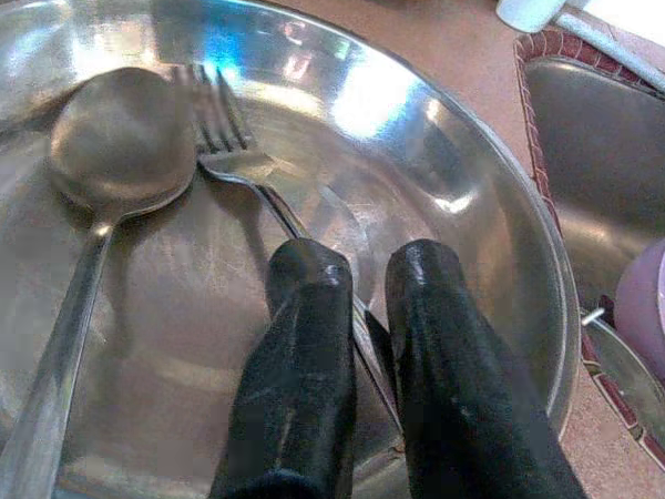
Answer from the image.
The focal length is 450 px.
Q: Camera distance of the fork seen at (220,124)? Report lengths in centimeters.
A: 16.2 cm.
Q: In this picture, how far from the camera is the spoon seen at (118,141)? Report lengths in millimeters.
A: 129 mm.
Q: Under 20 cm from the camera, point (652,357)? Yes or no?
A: No.
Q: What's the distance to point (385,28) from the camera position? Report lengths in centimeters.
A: 25.7 cm.
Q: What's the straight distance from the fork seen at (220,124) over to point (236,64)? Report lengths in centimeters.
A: 2.4 cm.
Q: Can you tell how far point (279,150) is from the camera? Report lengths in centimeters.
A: 17.0 cm.
